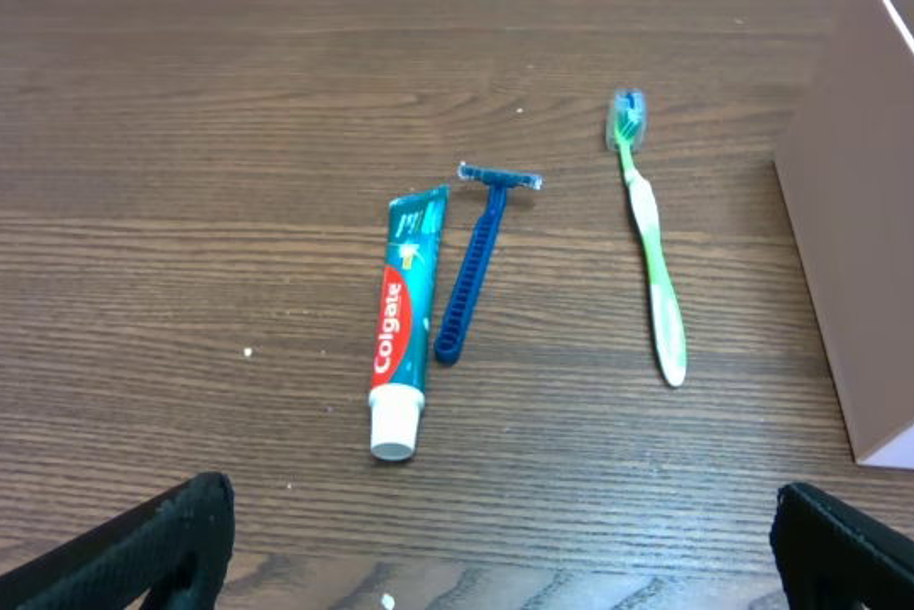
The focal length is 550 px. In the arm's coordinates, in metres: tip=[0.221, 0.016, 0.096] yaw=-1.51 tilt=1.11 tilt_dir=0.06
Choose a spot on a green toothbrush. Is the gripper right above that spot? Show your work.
Green toothbrush: pixel (628, 117)
Going straight down, the gripper lands at: (504, 604)
Offset right in the picture ≈ 0.067 m
Offset up in the picture ≈ 0.238 m
Picture right, in the arm's axes = (cos(yaw), sin(yaw)) = (cos(-1.51), sin(-1.51)) = (0.061, -0.998)
Picture up, in the arm's axes = (-sin(yaw), cos(yaw)) = (0.998, 0.061)
Move = offset right × picture right + offset up × picture up = 0.067 × (0.061, -0.998) + 0.238 × (0.998, 0.061) = (0.242, -0.052) m
Target = tip + move = (0.221, 0.016) + (0.242, -0.052) = (0.463, -0.036) m
Length of the move = √(0.242² + (-0.052)²) = 0.248 m
Lined up (within 0.02 m)? 0.248 ≥ 0.02, so no
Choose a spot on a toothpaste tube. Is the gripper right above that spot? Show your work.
Toothpaste tube: pixel (417, 210)
Going straight down, the gripper lands at: (504, 604)
Offset right in the picture ≈ -0.044 m
Offset up in the picture ≈ 0.168 m
Picture right, in the arm's axes = (cos(yaw), sin(yaw)) = (cos(-1.51), sin(-1.51)) = (0.061, -0.998)
Picture up, in the arm's axes = (-sin(yaw), cos(yaw)) = (0.998, 0.061)
Move = offset right × picture right + offset up × picture up = -0.044 × (0.061, -0.998) + 0.168 × (0.998, 0.061) = (0.165, 0.054) m
Target = tip + move = (0.221, 0.016) + (0.165, 0.054) = (0.386, 0.070) m
Length of the move = √(0.165² + 0.054²) = 0.174 m
Lined up (within 0.02 m)? 0.174 ≥ 0.02, so no
